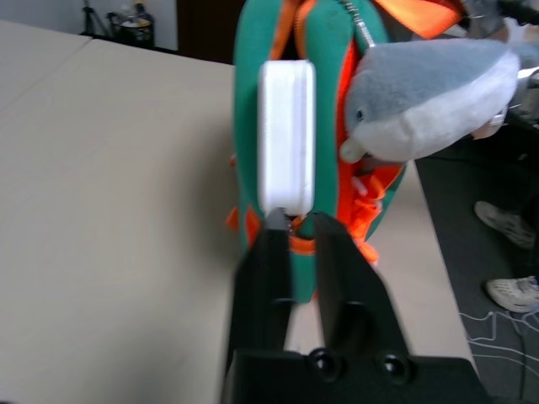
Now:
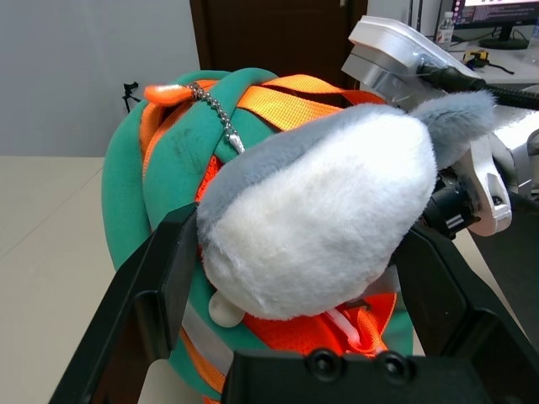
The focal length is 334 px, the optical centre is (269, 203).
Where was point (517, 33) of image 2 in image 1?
out of view
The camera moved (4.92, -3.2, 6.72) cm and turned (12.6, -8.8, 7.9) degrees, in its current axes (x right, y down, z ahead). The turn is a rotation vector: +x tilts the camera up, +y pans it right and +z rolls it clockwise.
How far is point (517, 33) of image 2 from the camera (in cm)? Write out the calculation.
In image 1: out of view, so can't triangulate
Depth by eye ≈ 156.1 cm
